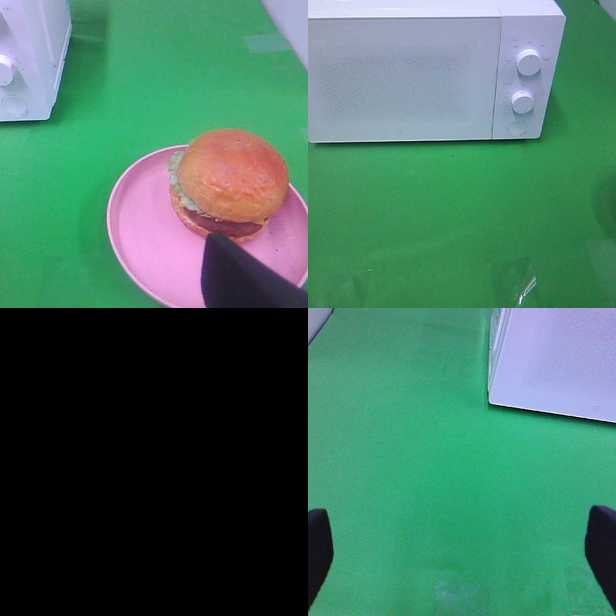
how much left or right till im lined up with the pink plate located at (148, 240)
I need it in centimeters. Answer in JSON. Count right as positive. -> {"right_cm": 5.5}
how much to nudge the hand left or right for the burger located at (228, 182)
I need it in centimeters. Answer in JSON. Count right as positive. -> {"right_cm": 11.5}
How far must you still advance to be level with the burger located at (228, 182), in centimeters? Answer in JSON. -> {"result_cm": 18.7}
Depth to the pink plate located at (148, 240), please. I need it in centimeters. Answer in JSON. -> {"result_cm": 38.7}
